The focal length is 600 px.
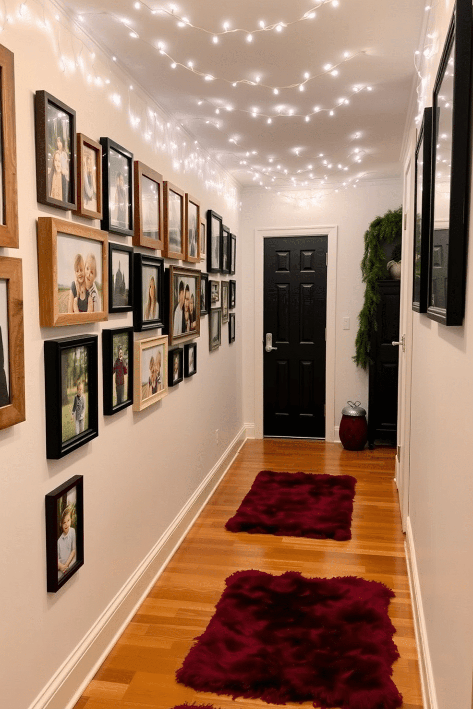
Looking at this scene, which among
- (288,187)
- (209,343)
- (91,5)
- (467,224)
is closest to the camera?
(467,224)

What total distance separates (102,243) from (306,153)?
8.14 ft

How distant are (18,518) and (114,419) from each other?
0.81 m

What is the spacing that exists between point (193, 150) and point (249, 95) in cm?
86

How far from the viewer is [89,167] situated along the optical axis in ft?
7.24

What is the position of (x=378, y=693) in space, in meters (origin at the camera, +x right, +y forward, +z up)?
(0.50, 2.13, -1.20)

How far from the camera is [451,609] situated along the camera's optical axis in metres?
1.47

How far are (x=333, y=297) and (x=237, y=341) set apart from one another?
39.4 inches

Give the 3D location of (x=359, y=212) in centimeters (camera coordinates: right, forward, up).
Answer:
(114, 557, 131)

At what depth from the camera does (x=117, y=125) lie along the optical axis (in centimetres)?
257

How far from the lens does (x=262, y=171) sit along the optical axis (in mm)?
4987

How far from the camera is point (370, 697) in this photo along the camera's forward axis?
211 cm

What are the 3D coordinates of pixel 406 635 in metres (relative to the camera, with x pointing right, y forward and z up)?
(0.72, 2.53, -1.18)

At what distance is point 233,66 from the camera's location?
272 centimetres

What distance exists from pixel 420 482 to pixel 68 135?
189 centimetres

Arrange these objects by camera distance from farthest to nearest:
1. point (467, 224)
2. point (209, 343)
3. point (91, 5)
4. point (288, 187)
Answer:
point (288, 187), point (209, 343), point (91, 5), point (467, 224)

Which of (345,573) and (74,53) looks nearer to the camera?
(74,53)

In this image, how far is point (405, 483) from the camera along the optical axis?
3.60 meters

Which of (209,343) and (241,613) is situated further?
(209,343)

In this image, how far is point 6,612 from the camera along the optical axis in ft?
5.59

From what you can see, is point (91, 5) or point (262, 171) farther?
point (262, 171)

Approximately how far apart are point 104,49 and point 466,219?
1.80 meters

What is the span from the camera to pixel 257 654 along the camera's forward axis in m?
2.39
